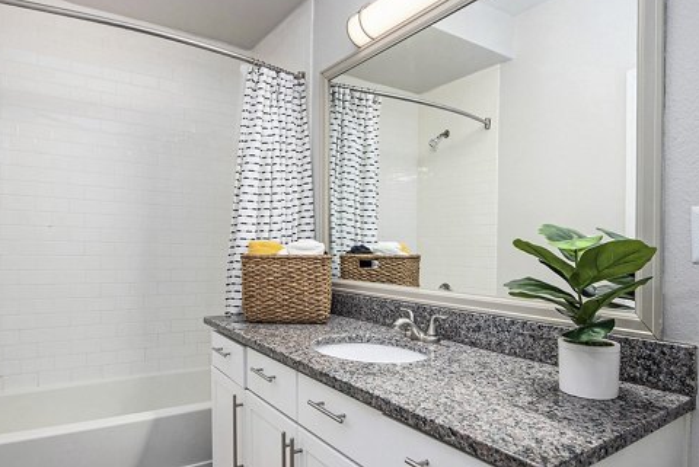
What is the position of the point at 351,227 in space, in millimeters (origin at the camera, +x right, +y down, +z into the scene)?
(11, -25, 2080)

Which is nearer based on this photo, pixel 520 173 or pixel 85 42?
pixel 520 173

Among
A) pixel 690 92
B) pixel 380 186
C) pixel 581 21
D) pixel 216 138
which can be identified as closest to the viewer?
pixel 690 92

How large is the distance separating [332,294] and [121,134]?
1656mm

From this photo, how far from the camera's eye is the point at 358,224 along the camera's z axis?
2.04 metres

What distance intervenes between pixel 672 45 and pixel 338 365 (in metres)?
1.07

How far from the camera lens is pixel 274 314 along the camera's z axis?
1.79 meters

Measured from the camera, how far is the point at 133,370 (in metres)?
2.69

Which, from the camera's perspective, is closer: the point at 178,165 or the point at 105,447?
the point at 105,447

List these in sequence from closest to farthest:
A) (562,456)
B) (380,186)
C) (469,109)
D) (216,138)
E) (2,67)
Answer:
1. (562,456)
2. (469,109)
3. (380,186)
4. (2,67)
5. (216,138)

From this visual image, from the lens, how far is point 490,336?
1.34 metres

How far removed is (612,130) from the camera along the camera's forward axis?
1110 mm

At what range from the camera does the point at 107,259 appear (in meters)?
2.64

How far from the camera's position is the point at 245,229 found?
211 cm

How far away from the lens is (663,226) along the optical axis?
100cm

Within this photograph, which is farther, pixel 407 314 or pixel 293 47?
pixel 293 47

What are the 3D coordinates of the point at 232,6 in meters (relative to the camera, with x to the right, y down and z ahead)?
(-0.63, -1.21, 2.45)

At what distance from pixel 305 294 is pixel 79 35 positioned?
207 centimetres

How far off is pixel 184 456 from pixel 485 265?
5.46 ft

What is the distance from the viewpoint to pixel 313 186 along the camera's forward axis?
2280 millimetres

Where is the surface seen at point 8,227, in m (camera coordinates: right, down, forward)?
(-1.79, -0.03, 2.38)

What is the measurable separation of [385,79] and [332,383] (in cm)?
130

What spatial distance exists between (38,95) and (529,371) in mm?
2758
